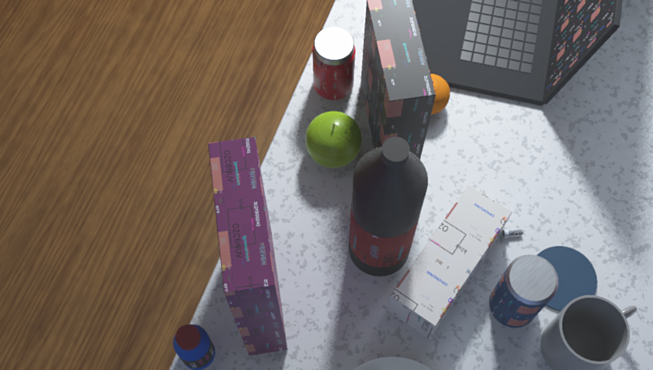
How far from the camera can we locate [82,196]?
6.497 feet

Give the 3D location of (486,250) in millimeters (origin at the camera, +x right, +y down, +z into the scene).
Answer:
(214, 88, 1086)

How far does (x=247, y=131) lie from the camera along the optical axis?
2.05m

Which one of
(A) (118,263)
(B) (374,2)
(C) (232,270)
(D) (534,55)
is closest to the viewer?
(C) (232,270)

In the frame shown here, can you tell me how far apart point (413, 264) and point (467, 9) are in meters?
0.47

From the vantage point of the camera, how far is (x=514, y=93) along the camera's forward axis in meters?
1.25

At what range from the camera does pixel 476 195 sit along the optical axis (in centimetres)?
111.6

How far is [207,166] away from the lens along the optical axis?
2013mm

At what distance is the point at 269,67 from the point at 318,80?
0.94 m

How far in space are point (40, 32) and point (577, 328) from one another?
65.29 inches

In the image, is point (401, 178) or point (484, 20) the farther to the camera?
point (484, 20)

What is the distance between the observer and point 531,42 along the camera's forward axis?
1287 millimetres

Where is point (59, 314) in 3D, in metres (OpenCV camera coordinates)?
(-0.613, 0.296, 1.859)

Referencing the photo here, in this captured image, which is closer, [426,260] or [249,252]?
[249,252]

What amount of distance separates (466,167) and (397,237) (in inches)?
10.12

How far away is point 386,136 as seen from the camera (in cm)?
110.0

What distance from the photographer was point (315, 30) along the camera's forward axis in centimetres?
217.9
